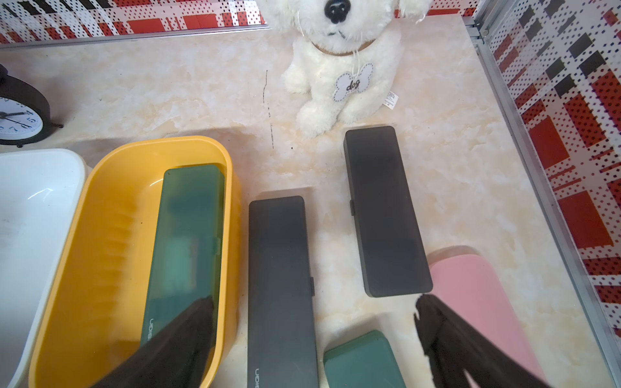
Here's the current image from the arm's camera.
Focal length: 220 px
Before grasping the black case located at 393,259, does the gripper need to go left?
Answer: no
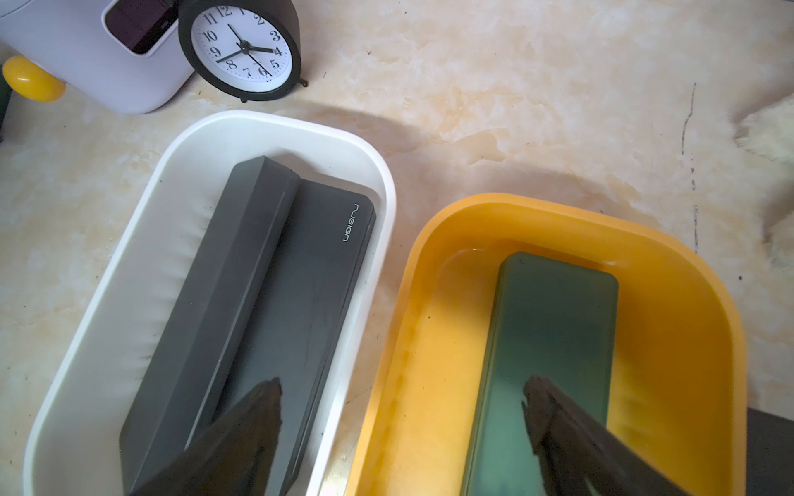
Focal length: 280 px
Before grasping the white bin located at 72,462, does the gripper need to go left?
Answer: yes
